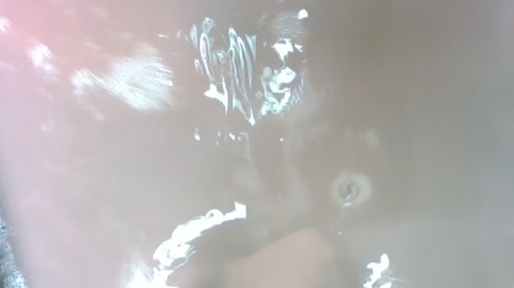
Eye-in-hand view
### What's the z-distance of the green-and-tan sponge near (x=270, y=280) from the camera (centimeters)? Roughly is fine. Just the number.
9

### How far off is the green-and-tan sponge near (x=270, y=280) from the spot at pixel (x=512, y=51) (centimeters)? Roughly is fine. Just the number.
8

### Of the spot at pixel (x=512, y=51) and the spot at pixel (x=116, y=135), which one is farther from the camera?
spot at pixel (x=116, y=135)

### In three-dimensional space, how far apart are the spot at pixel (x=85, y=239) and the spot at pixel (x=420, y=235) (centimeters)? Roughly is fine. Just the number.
10

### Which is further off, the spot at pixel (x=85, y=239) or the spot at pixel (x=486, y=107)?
spot at pixel (x=85, y=239)

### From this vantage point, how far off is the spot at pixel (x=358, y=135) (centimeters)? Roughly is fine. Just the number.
10

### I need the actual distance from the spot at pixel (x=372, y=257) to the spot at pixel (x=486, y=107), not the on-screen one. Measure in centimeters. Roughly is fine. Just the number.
5

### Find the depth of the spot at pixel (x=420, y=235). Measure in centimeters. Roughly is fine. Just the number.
11

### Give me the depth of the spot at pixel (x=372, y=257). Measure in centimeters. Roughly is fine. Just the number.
11

